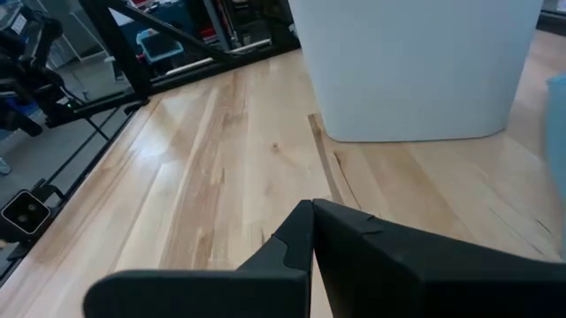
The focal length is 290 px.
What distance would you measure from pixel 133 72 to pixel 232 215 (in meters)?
0.559

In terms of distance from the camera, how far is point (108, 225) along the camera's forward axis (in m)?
0.336

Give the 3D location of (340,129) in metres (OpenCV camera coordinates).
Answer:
(0.064, -0.035, 0.321)

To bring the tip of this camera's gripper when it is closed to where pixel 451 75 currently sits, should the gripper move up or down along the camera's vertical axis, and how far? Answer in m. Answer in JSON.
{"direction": "up", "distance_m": 0.091}

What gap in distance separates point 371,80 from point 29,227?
16.96 inches

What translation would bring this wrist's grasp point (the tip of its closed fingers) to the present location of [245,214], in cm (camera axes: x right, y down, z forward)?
(-4.9, 3.5, 17.8)

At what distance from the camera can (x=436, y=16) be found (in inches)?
8.47

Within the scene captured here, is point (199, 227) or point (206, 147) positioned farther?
point (206, 147)

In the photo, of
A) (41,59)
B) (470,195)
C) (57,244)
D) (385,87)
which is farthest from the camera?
(41,59)

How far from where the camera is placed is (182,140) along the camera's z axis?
46.4cm

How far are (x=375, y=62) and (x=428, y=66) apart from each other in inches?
1.74

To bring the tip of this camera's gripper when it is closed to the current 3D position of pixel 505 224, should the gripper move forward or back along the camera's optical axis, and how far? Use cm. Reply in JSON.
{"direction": "forward", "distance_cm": 9.4}

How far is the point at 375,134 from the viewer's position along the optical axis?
31.0 centimetres

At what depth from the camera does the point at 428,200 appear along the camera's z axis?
23.8 cm

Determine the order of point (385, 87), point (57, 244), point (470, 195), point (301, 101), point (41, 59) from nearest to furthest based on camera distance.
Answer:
point (470, 195) → point (385, 87) → point (57, 244) → point (301, 101) → point (41, 59)

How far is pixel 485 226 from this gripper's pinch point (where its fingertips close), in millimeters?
169

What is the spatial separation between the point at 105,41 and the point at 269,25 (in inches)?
14.35

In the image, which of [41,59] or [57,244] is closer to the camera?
[57,244]

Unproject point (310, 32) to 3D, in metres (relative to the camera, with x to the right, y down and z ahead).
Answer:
(0.024, -0.115, 0.254)

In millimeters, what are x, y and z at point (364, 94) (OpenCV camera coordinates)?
(79, -65, 280)

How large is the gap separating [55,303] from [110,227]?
88 mm

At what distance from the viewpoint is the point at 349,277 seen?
0.056 metres

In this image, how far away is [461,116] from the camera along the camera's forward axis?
26.6 centimetres

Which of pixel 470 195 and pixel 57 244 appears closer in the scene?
pixel 470 195

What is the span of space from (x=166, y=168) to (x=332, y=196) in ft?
0.824

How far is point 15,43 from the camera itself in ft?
2.008

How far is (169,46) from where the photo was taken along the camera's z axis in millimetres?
2382
